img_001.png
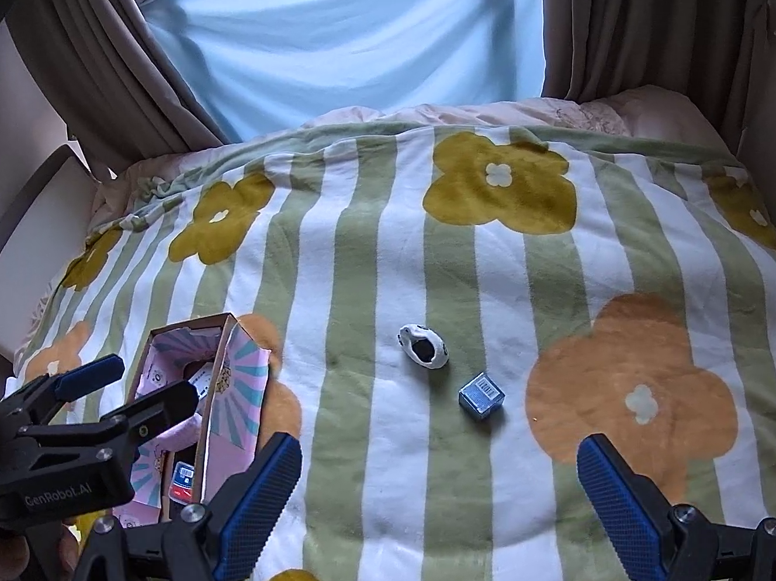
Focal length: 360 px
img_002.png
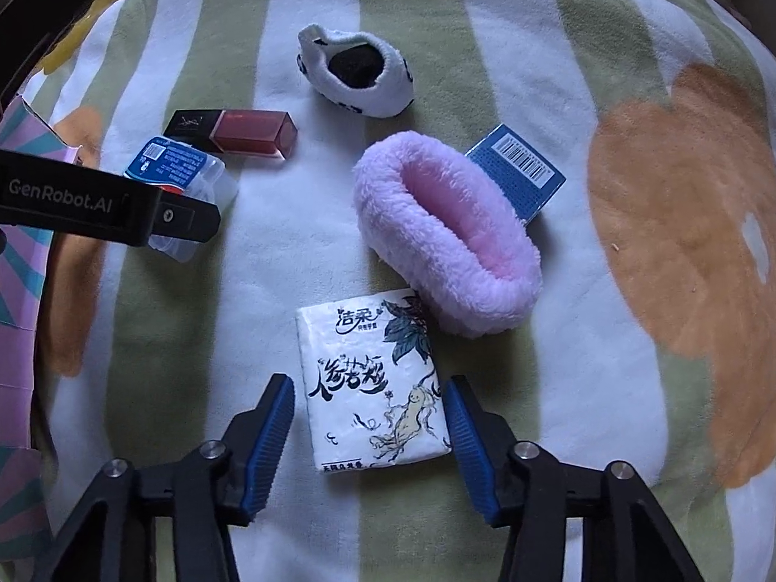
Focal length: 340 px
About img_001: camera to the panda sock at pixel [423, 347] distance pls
It's about 37.1cm away.
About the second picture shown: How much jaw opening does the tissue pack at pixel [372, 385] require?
Best guess: 4.2cm.
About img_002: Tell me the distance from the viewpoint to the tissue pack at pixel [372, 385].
Roughly 10.3cm from the viewpoint.
